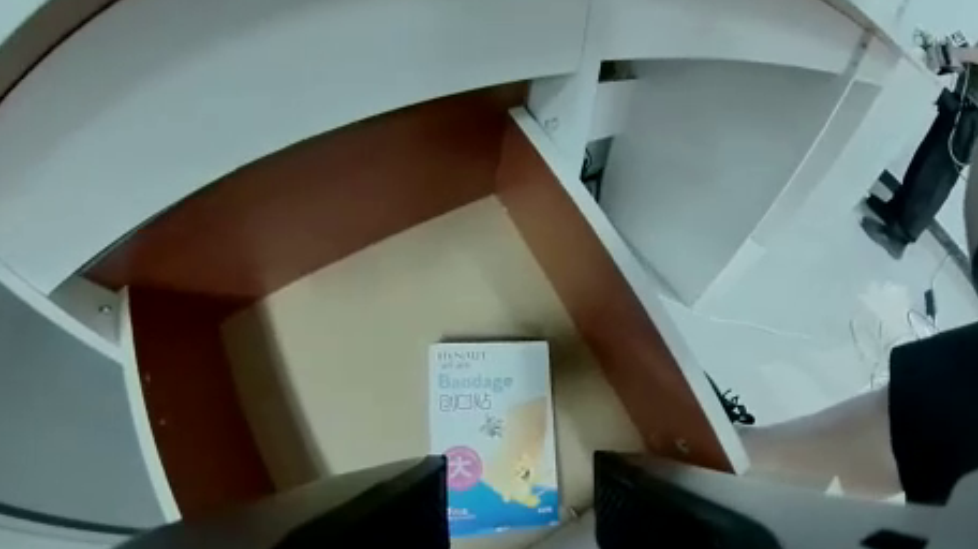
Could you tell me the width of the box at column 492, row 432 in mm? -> My estimate is 87 mm.
